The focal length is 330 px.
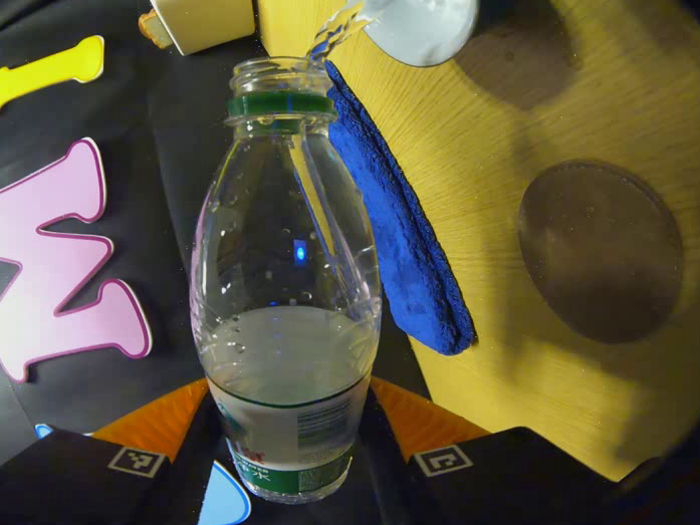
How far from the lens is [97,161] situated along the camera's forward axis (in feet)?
1.134

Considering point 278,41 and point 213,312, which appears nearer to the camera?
point 213,312

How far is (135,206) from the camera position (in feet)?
1.206

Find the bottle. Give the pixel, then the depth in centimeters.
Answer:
(284, 265), 8.0 centimeters

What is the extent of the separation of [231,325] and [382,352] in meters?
0.433

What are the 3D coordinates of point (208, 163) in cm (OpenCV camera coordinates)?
(-19.9, -16.0, 41.4)

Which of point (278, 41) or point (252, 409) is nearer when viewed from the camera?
point (252, 409)

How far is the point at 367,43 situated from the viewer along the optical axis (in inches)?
7.72

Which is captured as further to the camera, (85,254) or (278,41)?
(278,41)

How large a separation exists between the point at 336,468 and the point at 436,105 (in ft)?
0.739

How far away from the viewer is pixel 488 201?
0.178 m

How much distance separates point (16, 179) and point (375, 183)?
1.804ft

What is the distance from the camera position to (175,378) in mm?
357

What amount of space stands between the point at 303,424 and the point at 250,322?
4.5 cm

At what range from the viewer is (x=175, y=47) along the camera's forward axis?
1.351ft

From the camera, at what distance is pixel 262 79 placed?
0.075 m

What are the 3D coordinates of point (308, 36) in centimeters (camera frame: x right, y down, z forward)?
(-3.3, -29.1, 28.6)

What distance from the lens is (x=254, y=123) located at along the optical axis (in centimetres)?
7.7

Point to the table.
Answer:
(541, 93)
